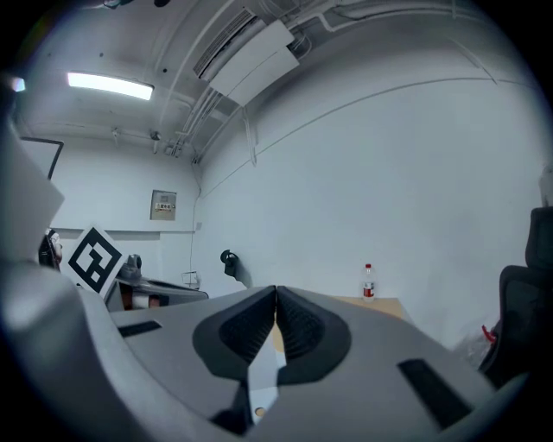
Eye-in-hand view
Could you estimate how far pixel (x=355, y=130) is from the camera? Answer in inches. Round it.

29in

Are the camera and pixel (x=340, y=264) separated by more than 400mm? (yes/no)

yes

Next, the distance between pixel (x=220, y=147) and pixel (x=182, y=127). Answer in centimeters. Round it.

79cm

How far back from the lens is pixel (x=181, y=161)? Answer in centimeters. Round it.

225cm

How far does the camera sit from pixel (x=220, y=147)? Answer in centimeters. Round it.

202cm

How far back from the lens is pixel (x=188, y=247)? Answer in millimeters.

2163mm

